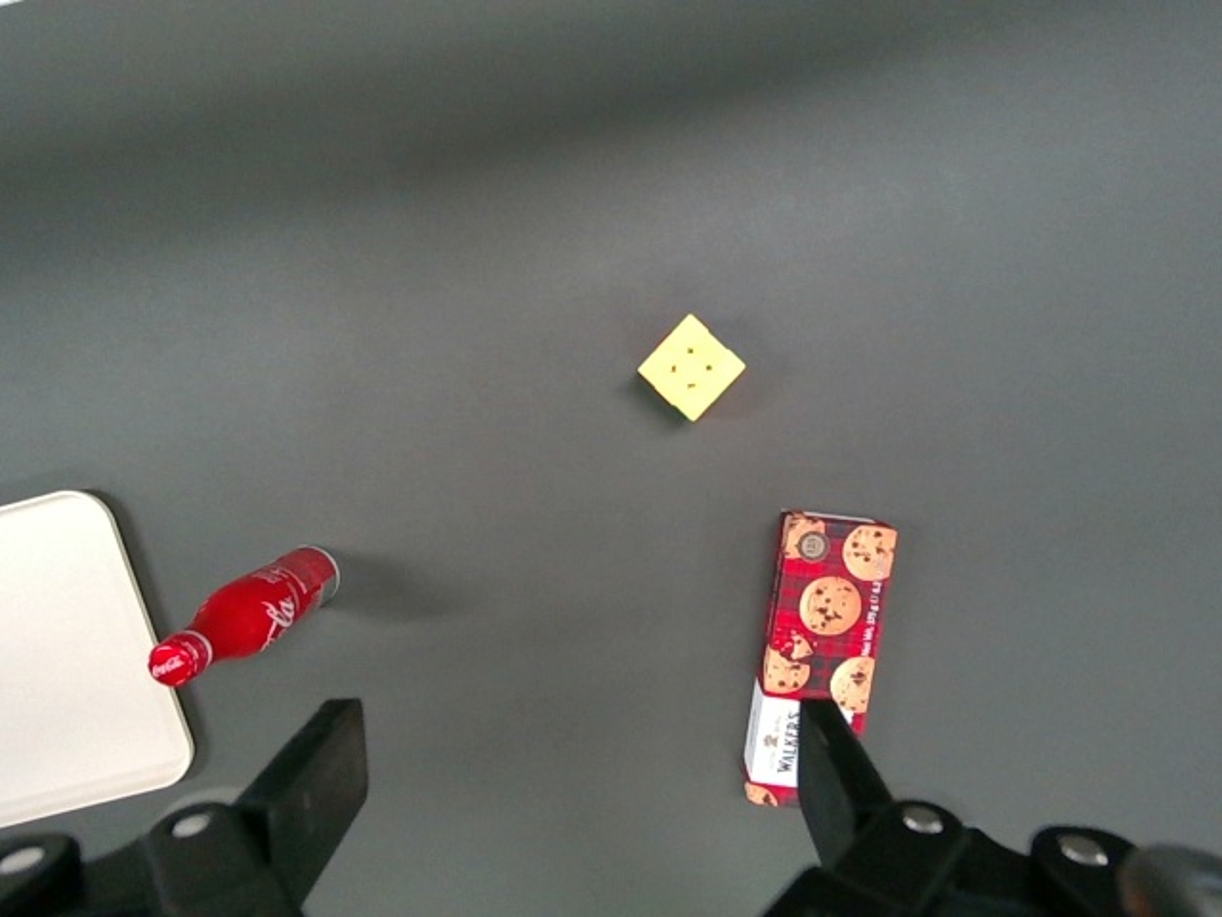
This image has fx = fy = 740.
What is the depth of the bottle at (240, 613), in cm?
52.7
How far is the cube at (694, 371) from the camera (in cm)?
54.1
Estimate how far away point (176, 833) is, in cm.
9.4
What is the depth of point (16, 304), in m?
0.592
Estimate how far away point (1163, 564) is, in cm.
60.8
